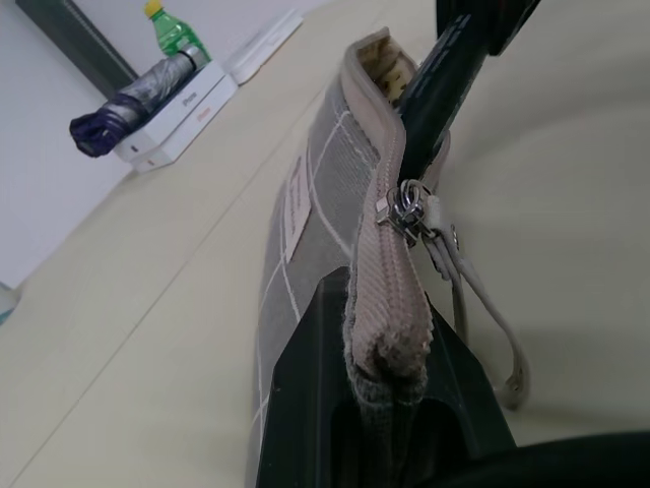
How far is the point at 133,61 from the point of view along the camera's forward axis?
850mm

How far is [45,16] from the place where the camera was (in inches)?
29.16

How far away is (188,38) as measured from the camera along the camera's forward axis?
603 mm

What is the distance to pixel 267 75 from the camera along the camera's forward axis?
544 millimetres

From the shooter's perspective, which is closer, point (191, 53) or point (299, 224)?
point (299, 224)

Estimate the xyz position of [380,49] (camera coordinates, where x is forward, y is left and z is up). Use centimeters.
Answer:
(14.8, -2.2, 7.4)

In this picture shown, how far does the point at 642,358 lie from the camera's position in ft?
0.30

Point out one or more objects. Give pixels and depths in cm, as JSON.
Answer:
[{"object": "grid pouch", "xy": [325, 203], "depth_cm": 13.1}]

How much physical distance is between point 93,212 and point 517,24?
0.58m

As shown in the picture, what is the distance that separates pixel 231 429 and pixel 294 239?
7.8cm

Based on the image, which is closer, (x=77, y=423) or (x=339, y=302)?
(x=339, y=302)

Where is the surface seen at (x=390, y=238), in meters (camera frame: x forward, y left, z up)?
(0.070, -0.012, 0.001)

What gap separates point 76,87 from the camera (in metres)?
0.82

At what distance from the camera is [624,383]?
9.1cm

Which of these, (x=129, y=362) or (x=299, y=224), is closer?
(x=299, y=224)

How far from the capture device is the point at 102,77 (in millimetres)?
811

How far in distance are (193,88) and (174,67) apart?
0.179 ft

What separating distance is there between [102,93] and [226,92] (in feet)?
1.44
